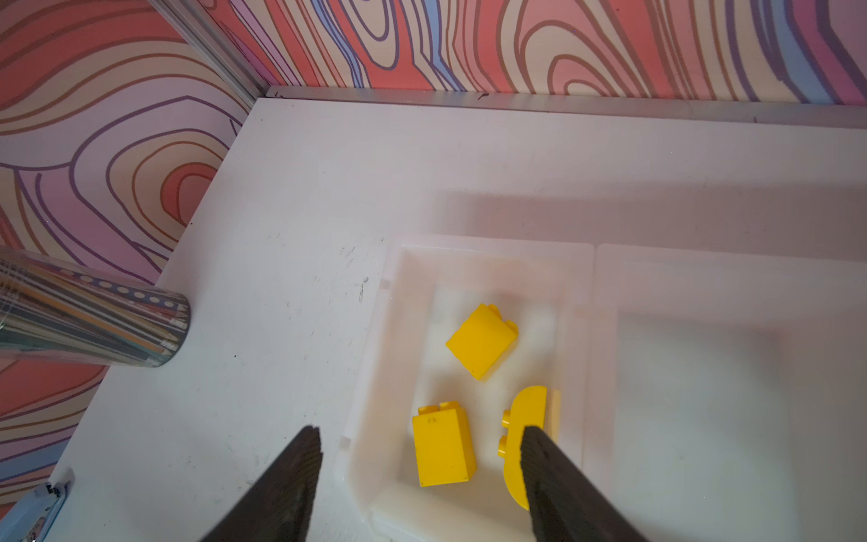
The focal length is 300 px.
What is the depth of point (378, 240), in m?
0.306
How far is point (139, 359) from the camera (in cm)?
32.9
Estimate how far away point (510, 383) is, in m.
0.220
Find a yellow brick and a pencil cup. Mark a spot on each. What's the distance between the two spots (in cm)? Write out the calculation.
Yellow brick: at (480, 341), depth ≈ 20.6 cm
Pencil cup: at (79, 315), depth ≈ 27.6 cm
Difference across the image ≈ 35.0 cm
Depth difference = 27.6 − 20.6 = 7.0 cm
Total distance = √(difference across the image² + depth difference²) = √(35.0² + 7.0²) = 35.7 cm
